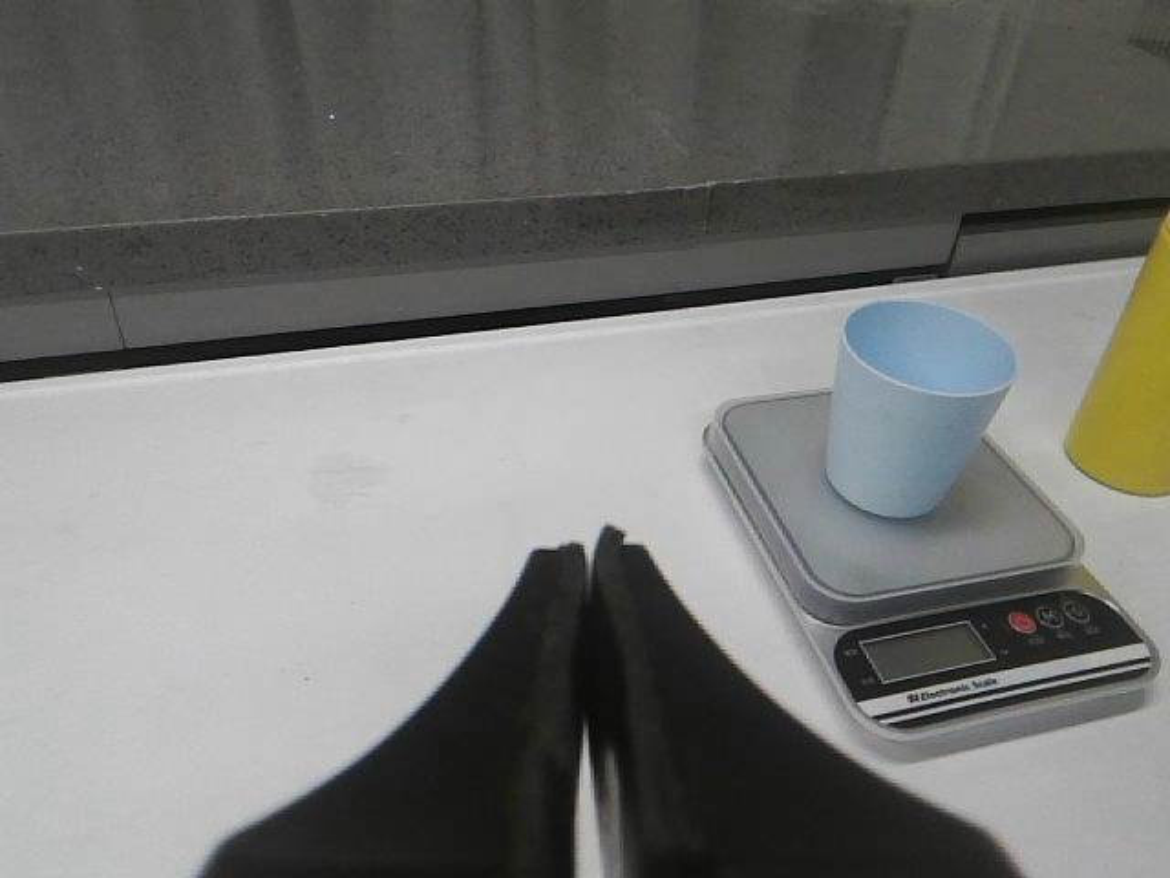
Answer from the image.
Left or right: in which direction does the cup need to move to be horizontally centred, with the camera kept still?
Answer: left
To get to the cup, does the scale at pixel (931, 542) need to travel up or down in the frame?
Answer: up
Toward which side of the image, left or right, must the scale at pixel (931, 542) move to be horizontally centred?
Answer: left
